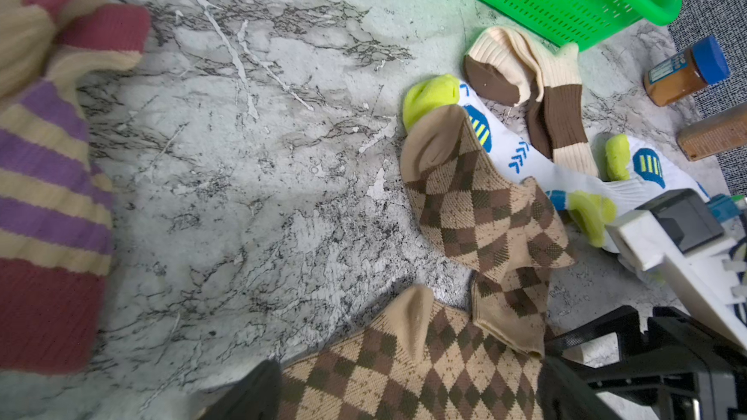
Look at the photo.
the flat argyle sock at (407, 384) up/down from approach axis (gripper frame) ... 10 cm down
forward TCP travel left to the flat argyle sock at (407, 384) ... 6 cm
